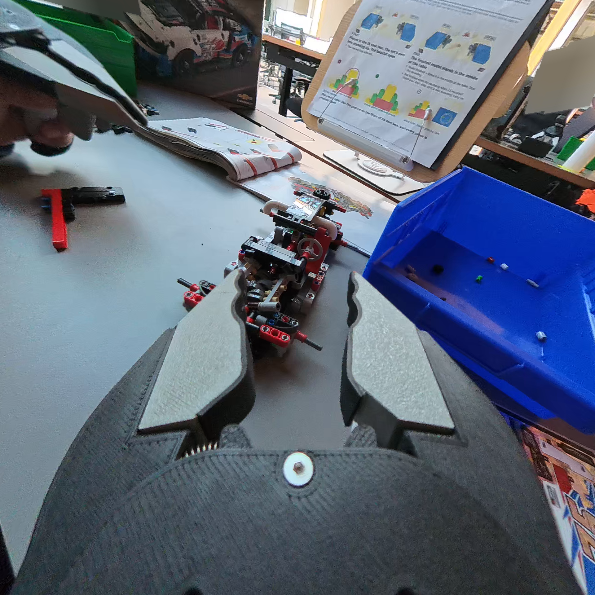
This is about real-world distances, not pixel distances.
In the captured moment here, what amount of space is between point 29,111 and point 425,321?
45.6cm

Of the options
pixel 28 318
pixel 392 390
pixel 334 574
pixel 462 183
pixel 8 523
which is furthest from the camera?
pixel 462 183

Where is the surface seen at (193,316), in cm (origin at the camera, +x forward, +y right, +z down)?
(9.8, -4.1, 0.7)

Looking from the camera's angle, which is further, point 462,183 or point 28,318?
point 462,183

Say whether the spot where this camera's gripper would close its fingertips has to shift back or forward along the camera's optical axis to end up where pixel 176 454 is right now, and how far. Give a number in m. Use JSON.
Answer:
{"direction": "back", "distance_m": 0.097}

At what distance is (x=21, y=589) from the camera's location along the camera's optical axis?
1.53 inches

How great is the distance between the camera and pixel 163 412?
6.4cm

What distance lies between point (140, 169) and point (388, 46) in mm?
485

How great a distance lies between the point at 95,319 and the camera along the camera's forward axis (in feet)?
0.615

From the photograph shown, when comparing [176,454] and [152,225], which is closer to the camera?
[176,454]

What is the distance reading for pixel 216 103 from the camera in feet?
2.314

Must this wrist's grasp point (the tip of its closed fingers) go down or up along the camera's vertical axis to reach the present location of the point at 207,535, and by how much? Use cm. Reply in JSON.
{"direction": "down", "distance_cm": 5.3}

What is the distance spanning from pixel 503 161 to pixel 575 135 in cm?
76.0

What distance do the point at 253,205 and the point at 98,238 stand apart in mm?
190

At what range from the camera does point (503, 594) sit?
0.036 m

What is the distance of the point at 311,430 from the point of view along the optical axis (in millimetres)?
168

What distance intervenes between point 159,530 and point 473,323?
0.759 ft

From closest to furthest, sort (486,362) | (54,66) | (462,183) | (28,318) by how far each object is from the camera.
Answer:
(28,318) < (486,362) < (54,66) < (462,183)

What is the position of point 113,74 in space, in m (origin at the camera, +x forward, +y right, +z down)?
(0.532, -0.393, -0.475)

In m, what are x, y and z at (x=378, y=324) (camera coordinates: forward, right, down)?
(0.094, 0.031, 0.010)

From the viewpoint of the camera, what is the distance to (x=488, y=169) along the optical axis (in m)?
1.376

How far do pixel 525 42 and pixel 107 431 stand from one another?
2.150 feet

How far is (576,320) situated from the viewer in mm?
267

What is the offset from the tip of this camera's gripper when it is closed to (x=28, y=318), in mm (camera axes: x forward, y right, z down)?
(24, -191, 29)

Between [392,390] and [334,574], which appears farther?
[392,390]

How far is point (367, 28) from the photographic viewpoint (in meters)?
0.465

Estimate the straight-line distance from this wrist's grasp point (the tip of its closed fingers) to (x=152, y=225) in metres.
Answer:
0.214
